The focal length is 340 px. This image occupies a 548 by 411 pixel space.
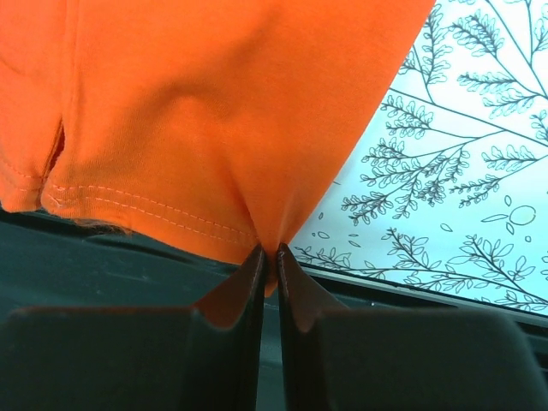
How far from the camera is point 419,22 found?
0.102 meters

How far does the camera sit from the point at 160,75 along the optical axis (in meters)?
0.114

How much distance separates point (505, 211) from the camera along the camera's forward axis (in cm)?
12.9

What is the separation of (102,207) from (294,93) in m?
0.091

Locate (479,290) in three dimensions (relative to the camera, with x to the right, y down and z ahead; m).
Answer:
(0.092, 0.036, 0.148)

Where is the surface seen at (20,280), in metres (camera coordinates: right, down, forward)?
(-0.146, 0.041, 0.191)

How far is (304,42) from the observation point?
0.108m

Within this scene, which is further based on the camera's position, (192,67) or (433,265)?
(433,265)

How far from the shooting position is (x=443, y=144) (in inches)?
4.76

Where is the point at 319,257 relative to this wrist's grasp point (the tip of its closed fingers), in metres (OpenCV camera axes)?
(0.022, 0.003, 0.003)

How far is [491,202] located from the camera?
0.129 metres

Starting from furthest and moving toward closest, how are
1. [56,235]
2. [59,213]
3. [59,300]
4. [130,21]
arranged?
[59,300] > [56,235] > [59,213] > [130,21]

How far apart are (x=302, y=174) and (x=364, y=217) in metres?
0.033

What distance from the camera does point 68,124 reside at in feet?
0.410

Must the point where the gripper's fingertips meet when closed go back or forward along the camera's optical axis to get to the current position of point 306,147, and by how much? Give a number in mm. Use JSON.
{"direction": "back", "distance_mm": 26}

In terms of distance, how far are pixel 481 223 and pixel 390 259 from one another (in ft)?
0.126

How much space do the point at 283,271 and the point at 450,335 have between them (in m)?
0.083

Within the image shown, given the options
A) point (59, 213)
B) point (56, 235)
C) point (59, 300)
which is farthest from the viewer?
point (59, 300)

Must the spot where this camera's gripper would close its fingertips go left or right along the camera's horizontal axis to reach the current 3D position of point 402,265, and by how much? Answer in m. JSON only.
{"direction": "right", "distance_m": 0.058}

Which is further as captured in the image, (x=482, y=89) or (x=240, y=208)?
(x=240, y=208)

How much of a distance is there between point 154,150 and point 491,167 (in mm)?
126

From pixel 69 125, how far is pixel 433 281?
16.3 cm

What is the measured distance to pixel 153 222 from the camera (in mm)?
143

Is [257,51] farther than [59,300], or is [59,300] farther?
[59,300]

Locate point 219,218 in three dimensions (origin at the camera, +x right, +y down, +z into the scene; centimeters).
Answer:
(-2.3, 0.4, 14.2)

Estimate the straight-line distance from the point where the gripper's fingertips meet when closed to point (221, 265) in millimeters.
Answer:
31

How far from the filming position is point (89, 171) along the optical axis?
130mm
